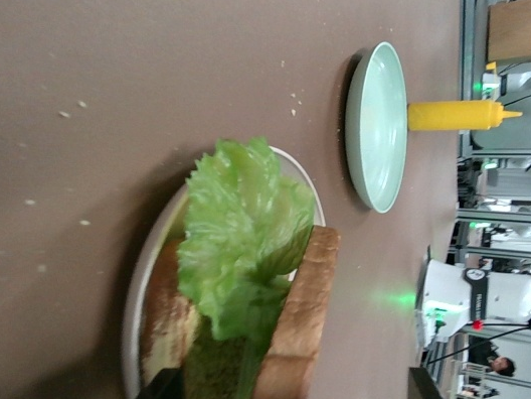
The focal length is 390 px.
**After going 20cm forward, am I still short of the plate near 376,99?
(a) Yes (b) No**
(a)

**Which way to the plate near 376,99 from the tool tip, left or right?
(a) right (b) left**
(a)

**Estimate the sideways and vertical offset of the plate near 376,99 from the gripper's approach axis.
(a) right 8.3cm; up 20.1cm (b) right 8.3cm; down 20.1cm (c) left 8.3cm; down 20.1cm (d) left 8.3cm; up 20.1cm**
(a)

